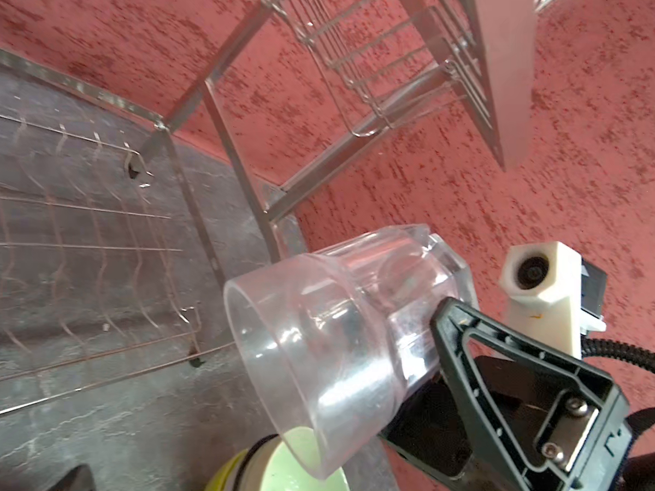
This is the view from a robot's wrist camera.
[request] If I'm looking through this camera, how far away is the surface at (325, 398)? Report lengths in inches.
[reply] 5.2
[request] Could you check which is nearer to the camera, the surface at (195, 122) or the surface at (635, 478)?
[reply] surface at (635, 478)
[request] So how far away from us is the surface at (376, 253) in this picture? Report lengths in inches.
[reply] 6.5
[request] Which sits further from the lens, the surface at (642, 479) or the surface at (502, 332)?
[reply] surface at (642, 479)
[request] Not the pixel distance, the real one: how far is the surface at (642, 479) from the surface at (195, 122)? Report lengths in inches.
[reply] 23.8
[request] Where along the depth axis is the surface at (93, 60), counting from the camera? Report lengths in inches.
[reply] 16.9
